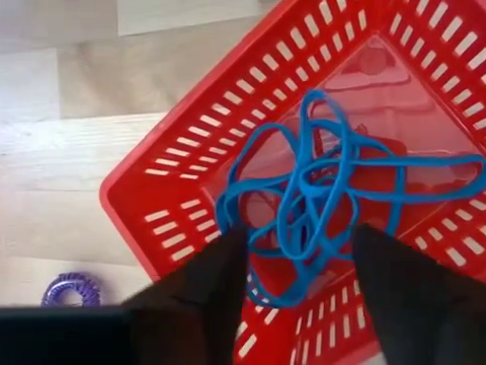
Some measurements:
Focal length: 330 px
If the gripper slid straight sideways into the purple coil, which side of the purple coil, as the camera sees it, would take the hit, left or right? right
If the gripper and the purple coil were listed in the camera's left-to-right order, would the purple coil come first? yes
